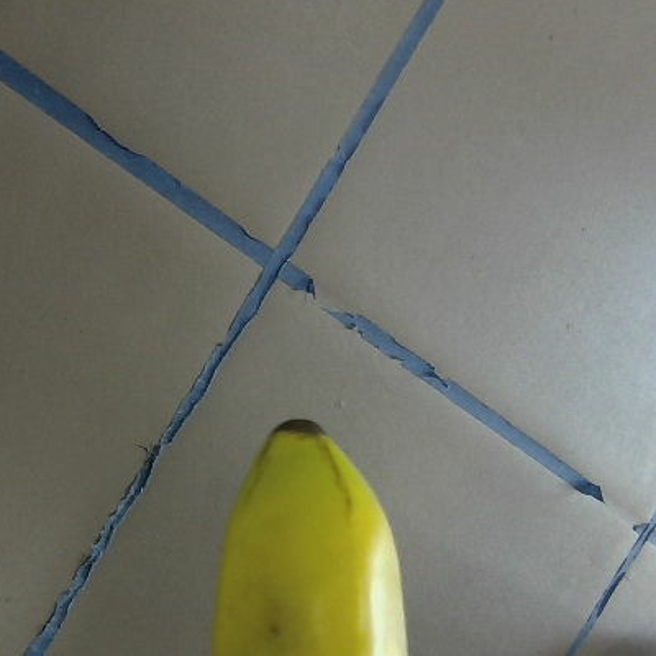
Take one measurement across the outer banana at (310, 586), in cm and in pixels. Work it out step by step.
Actual size ≈ 3.8 cm
Endpoints: (218, 586), (400, 586)
Size in the image = 400 − 218 = 182 px
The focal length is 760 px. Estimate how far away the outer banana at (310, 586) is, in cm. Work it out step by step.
Distance from the camera = focal length × actual size / size in the image = 760 × 3.8 / 182 = 15.9 cm
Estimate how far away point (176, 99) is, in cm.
33.1
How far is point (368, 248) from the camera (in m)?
0.396
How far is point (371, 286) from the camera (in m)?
0.403
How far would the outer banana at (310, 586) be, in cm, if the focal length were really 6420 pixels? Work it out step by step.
Distance from the camera = focal length × actual size / size in the image = 6420 × 3.8 / 182 = 134.0 cm
